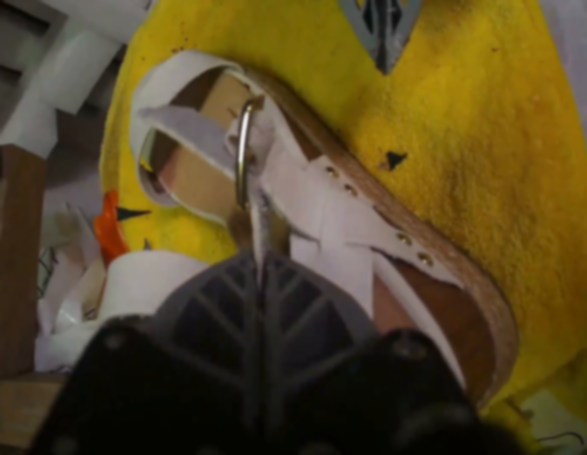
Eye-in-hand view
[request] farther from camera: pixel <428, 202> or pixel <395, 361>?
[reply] pixel <428, 202>
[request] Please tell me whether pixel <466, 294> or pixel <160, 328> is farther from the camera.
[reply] pixel <466, 294>
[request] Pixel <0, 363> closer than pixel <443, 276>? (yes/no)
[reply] no
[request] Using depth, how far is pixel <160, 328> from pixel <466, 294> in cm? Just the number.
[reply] 9.2
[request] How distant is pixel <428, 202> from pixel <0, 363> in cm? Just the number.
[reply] 24.9
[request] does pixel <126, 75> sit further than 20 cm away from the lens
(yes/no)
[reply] yes
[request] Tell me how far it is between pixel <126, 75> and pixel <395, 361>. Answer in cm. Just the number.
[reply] 32.9
